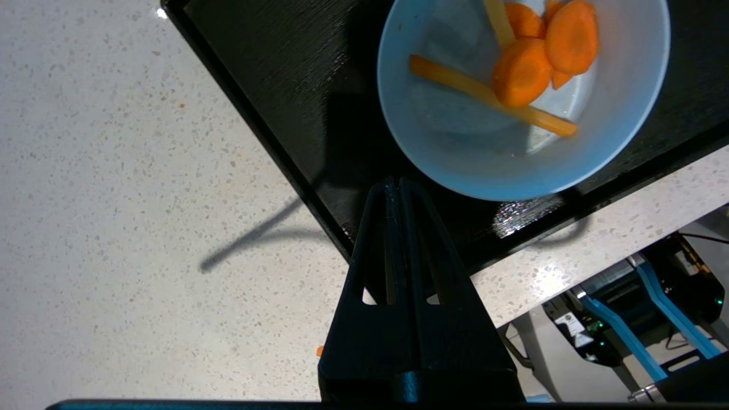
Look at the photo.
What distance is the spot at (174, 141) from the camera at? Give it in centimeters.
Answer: 24.0 cm
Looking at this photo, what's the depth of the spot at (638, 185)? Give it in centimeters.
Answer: 19.1 cm
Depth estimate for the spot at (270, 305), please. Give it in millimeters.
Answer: 266 mm
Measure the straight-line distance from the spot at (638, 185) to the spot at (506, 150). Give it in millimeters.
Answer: 69 mm
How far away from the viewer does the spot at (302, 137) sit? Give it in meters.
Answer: 0.225 m
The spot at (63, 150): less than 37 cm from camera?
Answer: yes
